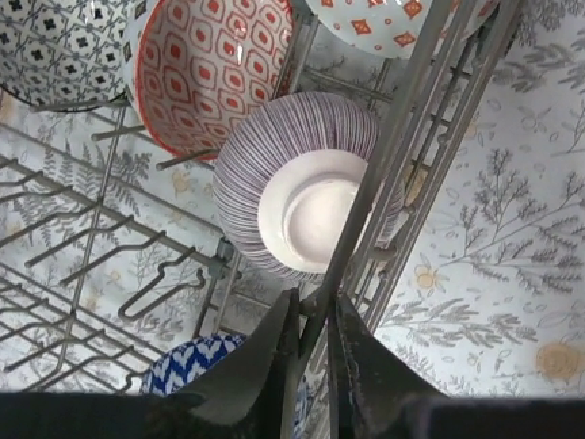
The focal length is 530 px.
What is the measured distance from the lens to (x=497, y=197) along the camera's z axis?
34.7 centimetres

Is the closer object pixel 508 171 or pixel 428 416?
pixel 428 416

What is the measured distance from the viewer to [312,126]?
253mm

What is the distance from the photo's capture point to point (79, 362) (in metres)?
0.51

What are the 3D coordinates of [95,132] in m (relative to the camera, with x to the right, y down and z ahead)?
(-0.161, -0.072, 0.443)

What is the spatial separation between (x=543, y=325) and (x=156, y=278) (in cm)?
30.5

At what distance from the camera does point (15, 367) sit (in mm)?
534

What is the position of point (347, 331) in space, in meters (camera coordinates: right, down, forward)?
(0.011, 0.023, 0.107)

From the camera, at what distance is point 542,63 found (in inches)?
12.71

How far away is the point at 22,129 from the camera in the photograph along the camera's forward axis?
47.1 cm

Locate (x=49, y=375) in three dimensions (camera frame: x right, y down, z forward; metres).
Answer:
(-0.234, 0.151, 0.515)

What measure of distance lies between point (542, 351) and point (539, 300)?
3.8 cm

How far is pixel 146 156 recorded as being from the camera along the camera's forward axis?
0.43 meters

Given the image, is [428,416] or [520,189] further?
[520,189]

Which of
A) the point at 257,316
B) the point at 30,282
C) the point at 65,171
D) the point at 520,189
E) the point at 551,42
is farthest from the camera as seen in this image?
the point at 30,282

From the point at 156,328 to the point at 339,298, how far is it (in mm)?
366

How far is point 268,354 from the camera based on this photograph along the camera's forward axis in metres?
0.10

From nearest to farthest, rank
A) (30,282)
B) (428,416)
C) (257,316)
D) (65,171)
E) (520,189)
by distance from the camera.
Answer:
(428,416)
(520,189)
(257,316)
(65,171)
(30,282)

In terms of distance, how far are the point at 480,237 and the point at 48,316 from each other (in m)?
0.40

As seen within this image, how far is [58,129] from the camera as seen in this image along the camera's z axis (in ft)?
1.50

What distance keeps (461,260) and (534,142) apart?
0.09 meters

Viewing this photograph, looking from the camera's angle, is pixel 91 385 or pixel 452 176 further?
pixel 91 385

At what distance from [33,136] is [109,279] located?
14.0cm
